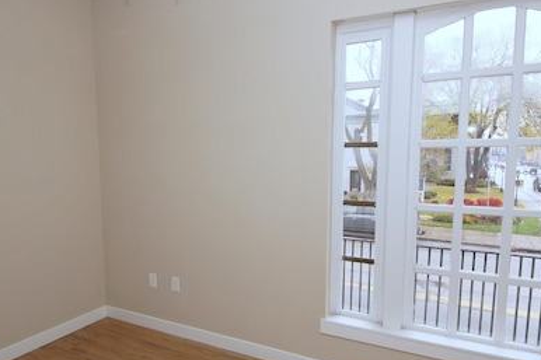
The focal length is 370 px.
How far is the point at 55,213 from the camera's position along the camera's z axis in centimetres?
297

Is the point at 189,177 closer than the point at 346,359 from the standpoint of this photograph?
No

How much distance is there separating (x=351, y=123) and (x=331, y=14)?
0.69m

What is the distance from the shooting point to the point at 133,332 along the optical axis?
3.12 m

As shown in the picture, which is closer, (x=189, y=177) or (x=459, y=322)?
(x=459, y=322)

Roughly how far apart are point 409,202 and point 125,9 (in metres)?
2.70

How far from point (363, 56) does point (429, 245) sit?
4.18 ft

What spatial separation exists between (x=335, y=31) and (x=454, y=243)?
59.8 inches

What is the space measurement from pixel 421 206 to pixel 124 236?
97.3 inches

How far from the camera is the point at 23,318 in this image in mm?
2707

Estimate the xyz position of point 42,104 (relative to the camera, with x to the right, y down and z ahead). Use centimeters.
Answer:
(-183, -60, 287)

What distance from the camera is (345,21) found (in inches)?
98.7

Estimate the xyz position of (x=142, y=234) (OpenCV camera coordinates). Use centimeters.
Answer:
(-115, 49, 321)

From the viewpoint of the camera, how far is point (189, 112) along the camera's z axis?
293 centimetres

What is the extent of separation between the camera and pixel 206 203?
9.56 ft

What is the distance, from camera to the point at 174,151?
3013 millimetres

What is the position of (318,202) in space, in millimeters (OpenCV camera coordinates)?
(310, 158, 2542)

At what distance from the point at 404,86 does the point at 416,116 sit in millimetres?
201

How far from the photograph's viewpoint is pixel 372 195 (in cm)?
254

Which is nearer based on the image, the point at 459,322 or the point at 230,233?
the point at 459,322

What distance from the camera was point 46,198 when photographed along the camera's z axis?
2907mm
